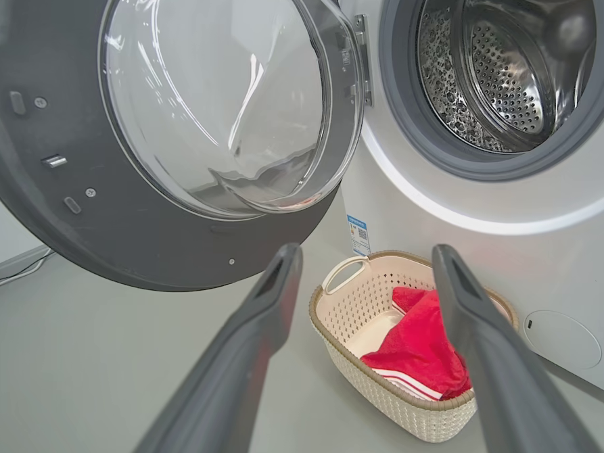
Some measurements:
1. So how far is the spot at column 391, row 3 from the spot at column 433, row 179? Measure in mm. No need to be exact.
254 mm
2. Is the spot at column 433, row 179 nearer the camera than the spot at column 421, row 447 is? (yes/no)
No
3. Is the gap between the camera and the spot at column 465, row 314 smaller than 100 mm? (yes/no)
Yes
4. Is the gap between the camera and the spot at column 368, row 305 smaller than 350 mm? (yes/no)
No
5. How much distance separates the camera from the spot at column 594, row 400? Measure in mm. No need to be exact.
397 mm
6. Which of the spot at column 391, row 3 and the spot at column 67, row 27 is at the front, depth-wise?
The spot at column 67, row 27
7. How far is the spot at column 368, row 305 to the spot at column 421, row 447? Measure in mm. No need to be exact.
253 mm
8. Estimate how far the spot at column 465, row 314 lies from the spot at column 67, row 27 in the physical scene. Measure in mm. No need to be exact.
331 mm
